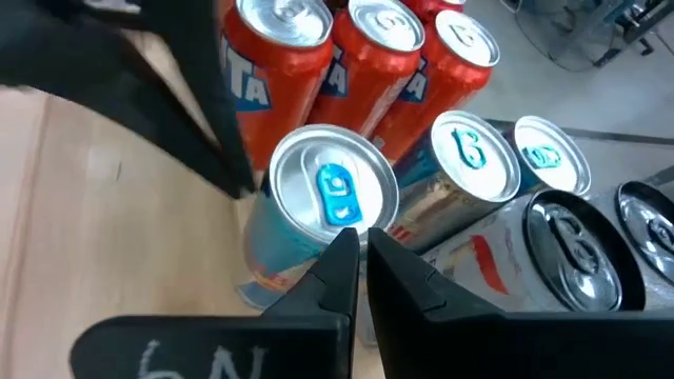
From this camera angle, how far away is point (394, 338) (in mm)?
74

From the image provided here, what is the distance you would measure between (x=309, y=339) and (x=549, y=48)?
334.4cm

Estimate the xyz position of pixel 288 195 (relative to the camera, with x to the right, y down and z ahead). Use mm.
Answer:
(-16, 3, 120)

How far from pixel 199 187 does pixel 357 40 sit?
0.18 meters

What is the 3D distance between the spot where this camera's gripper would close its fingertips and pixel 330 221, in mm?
17

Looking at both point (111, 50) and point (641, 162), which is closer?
point (111, 50)

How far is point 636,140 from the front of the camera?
249.2 cm

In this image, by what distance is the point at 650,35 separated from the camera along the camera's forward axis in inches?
143.57

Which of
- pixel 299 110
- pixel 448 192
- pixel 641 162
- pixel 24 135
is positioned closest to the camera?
pixel 448 192

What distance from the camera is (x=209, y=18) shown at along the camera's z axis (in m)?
0.09

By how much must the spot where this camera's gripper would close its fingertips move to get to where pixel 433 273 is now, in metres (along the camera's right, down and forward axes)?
(0.011, 0.000, -0.036)

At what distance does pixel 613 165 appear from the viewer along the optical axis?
86.65 inches

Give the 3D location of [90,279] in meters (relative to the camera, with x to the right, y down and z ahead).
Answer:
(-0.171, 0.066, 0.238)

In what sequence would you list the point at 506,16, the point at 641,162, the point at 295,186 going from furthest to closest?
1. the point at 506,16
2. the point at 641,162
3. the point at 295,186

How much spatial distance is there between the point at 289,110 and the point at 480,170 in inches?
4.58

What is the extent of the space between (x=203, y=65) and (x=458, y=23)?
0.21 meters

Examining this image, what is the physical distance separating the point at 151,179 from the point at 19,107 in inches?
4.70

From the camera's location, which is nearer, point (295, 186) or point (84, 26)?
point (84, 26)

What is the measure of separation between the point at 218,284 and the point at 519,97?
95.32 inches

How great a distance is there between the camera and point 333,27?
213 mm

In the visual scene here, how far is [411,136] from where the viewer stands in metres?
0.29

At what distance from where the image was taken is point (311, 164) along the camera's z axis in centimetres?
13.0

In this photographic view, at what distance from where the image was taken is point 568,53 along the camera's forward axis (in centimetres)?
277.2

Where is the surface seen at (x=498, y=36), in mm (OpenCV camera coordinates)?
(1228, -1111, 2527)

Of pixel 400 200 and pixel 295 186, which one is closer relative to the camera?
pixel 295 186

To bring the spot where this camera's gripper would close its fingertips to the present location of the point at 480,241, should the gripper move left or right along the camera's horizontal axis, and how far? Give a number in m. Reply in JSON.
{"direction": "right", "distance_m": 0.049}

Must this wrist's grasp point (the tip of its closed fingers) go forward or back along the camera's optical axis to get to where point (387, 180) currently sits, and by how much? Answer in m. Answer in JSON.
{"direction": "forward", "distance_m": 0.027}
